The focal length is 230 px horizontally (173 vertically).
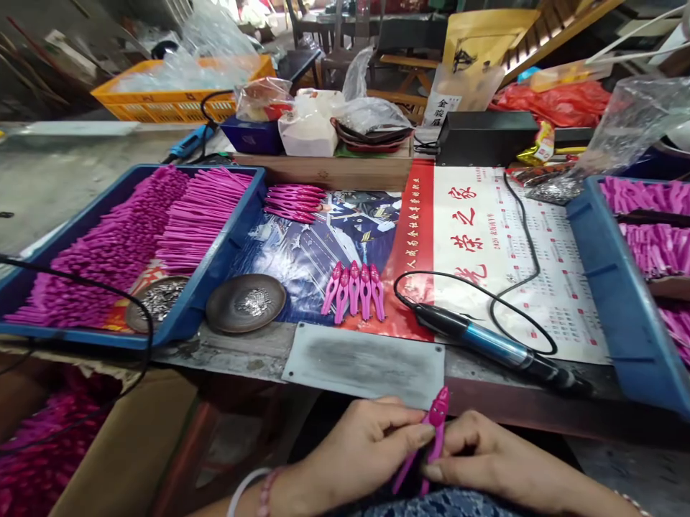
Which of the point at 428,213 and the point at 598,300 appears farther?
the point at 428,213

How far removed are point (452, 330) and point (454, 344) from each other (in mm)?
30

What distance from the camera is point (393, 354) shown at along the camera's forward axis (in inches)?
11.65

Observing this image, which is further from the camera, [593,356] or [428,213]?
[428,213]

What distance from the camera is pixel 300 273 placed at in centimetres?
38.3

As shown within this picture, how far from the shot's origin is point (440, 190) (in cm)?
47.9

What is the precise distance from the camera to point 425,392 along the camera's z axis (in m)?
0.268

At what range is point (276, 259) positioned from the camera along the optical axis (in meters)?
0.405

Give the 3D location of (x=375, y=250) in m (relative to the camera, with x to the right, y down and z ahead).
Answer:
(0.055, -0.019, 0.401)

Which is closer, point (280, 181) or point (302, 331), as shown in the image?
point (302, 331)

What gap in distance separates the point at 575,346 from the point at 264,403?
767 mm

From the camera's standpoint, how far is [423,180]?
500 millimetres

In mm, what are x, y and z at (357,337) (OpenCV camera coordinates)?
(18, 146, 314)

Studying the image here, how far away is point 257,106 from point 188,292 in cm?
38.5

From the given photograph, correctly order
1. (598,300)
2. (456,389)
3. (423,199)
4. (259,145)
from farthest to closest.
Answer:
(423,199) > (259,145) > (598,300) > (456,389)

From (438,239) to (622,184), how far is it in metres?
0.292

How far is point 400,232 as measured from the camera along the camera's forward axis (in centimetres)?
42.1

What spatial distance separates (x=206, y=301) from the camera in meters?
0.346

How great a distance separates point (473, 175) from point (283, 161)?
40.7 centimetres

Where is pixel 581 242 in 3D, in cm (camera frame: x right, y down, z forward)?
(39.3, -3.6, 37.3)

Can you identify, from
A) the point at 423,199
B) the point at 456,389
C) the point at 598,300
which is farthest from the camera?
the point at 423,199

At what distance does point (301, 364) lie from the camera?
29.7 cm

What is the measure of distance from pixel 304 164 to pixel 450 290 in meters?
0.395
